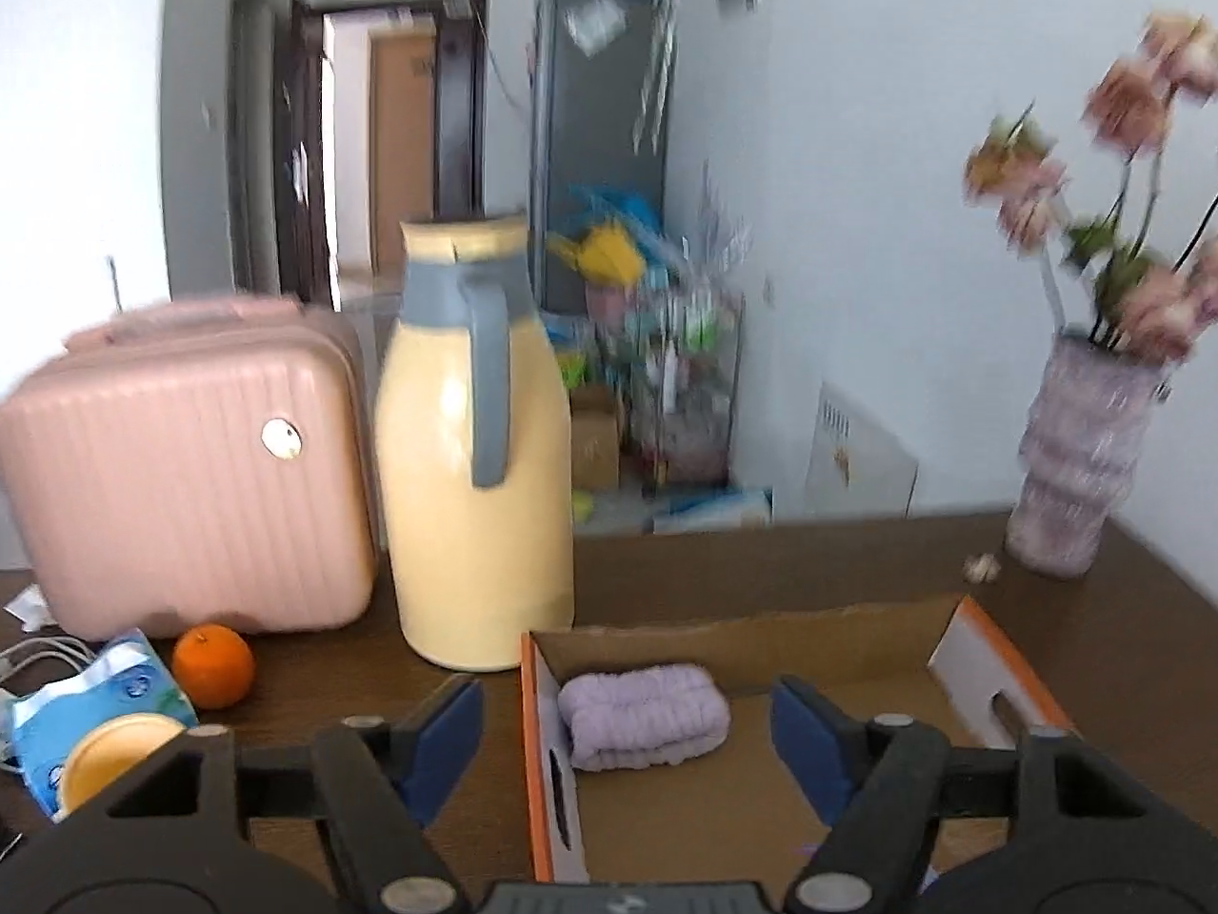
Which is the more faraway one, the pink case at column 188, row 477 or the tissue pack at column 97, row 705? the pink case
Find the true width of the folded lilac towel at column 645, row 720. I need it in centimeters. approx. 6.4 centimeters
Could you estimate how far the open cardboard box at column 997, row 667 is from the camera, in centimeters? approx. 44.6 centimeters
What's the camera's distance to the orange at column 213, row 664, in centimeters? approx. 43.3 centimeters
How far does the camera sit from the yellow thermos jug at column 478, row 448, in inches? approx. 15.8 inches
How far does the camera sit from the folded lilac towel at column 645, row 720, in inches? approx. 16.9 inches
